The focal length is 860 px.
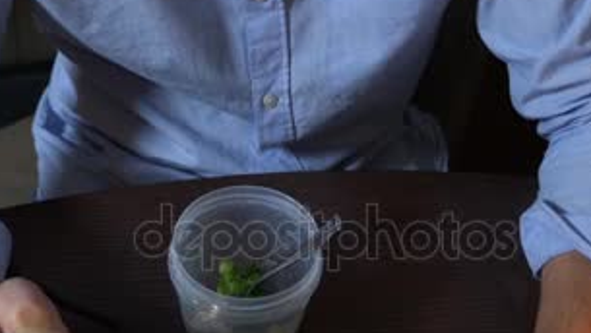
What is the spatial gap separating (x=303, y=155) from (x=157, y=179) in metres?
0.18

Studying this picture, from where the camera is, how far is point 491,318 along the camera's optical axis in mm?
736

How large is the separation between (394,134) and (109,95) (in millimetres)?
345

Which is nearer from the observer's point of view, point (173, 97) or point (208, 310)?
point (208, 310)

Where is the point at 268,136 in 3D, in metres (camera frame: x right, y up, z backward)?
(-0.03, 0.03, -0.95)

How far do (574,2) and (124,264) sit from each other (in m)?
0.49

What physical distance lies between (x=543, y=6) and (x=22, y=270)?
1.77ft

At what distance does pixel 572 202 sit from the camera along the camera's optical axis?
30.3 inches

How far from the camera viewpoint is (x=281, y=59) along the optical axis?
874 millimetres

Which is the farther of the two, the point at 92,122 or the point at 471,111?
the point at 471,111

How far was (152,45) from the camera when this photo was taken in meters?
0.86

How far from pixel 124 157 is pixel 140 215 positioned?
0.84ft

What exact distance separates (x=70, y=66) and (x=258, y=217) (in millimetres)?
377

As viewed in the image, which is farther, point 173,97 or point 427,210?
point 173,97

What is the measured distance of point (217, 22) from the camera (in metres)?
0.86

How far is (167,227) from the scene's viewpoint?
2.57 ft

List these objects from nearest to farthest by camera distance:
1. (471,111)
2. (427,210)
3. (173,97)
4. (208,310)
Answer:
(208,310) < (427,210) < (173,97) < (471,111)

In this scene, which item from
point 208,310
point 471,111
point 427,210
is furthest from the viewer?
point 471,111

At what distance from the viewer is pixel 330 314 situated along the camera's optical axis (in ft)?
2.37

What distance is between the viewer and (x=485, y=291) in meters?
0.76

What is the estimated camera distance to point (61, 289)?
725mm

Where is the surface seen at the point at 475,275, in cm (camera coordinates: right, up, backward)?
(16, -10, -77)

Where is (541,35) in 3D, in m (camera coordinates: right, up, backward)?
(0.25, 0.13, -0.85)
